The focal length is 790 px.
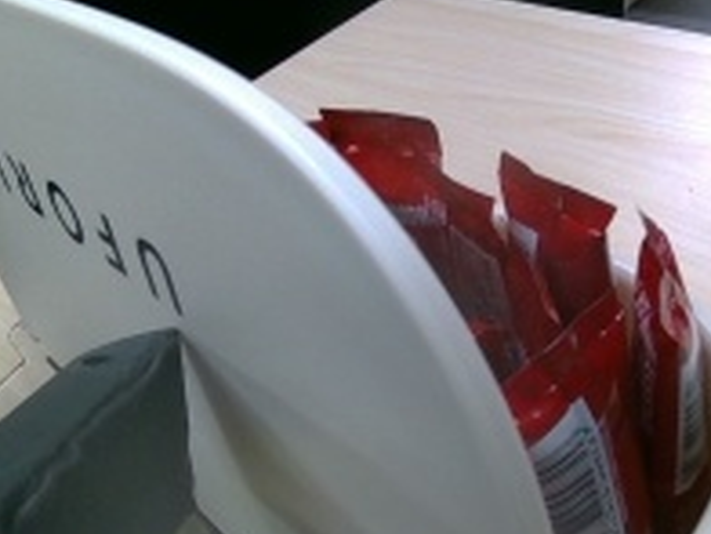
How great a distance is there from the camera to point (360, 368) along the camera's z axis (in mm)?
69

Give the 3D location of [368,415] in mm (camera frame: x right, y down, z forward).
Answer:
(1, 14, 72)

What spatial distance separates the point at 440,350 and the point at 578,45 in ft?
1.548

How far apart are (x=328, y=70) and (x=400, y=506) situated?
50.8 cm

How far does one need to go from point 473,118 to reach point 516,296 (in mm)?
346

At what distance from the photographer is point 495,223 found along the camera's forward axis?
5.22 inches

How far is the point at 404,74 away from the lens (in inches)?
20.60

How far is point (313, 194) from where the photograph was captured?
64 mm

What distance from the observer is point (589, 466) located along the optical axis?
0.345 ft

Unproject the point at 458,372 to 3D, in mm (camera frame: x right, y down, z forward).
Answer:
(8, 8, 60)

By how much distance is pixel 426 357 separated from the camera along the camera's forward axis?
0.199ft

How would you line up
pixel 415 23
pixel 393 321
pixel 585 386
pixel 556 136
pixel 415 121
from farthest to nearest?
pixel 415 23
pixel 556 136
pixel 415 121
pixel 585 386
pixel 393 321

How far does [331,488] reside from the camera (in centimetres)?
8.5

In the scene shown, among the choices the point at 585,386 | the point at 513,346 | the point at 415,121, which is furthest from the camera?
the point at 415,121

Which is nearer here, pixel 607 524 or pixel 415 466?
pixel 415 466

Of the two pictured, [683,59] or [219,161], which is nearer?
[219,161]

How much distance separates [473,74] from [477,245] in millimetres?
381

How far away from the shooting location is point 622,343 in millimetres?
108

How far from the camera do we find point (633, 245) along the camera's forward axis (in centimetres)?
34.0

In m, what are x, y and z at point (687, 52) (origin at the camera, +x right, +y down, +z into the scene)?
(0.192, -0.124, 0.446)

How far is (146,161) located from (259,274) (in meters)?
0.019

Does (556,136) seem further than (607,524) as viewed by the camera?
Yes

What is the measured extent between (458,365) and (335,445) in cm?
2.4
